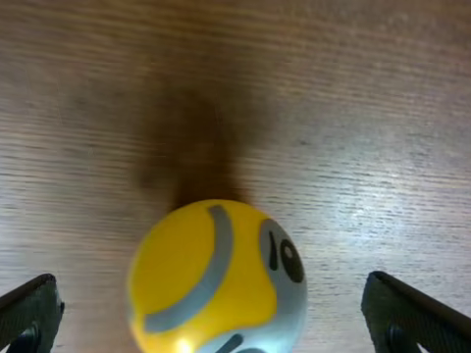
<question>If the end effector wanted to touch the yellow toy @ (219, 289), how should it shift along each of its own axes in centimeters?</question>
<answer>right by 0.2cm, up by 1.3cm and back by 1.3cm</answer>
